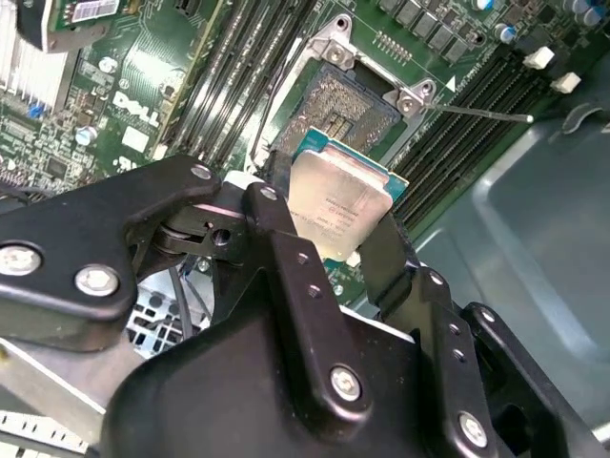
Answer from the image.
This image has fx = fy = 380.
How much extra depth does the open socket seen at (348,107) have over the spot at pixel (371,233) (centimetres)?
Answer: 4.9cm more distance.
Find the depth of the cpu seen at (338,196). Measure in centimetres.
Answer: Close to 14.6cm.
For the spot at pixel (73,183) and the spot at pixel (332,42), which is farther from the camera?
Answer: The spot at pixel (73,183) is the farther one.
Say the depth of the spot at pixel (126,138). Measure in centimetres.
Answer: Roughly 22.1cm.
